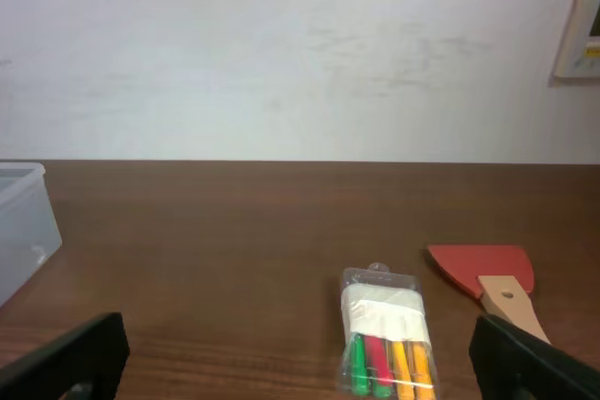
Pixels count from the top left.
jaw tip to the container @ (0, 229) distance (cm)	35.0
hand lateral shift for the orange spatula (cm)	18.9 to the right
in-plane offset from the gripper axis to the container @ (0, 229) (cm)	26.8 to the left, 8.8 down
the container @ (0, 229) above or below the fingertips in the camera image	above
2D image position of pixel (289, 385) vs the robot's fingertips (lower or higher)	lower
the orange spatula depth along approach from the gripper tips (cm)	21.9
